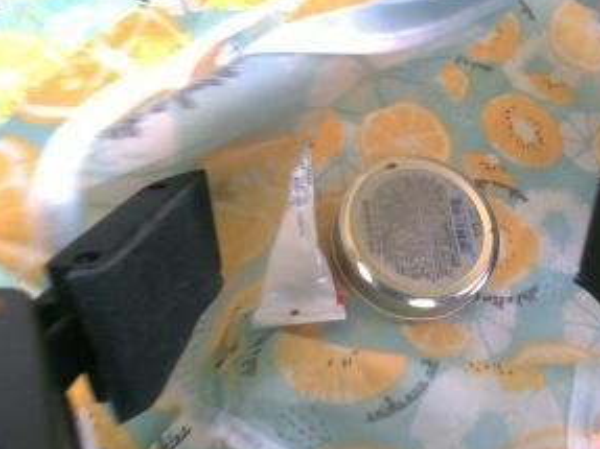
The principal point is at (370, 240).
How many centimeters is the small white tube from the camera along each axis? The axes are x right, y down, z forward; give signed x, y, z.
(-2.8, 0.7, 16.9)
